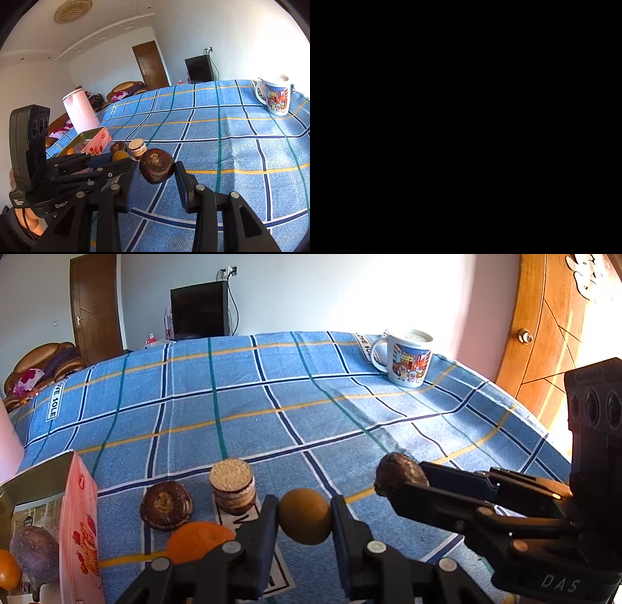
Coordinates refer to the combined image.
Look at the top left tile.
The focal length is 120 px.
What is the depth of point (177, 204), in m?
0.130
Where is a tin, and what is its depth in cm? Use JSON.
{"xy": [96, 138], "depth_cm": 29.6}
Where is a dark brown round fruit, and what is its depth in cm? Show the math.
Position in the image: (157, 165)
Opposite edges: (145, 151), (167, 179)
Size in the image = sqrt((167 - 145)^2 + (179 - 151)^2) = 36 px
Physical size ≈ 3.6 cm
Depth = focal length * physical size / size in the image = 120 * 3.6 / 36 = 12.0 cm
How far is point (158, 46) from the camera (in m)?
3.568
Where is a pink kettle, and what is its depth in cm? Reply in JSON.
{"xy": [80, 110], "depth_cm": 45.8}
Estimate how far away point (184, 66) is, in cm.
241.7
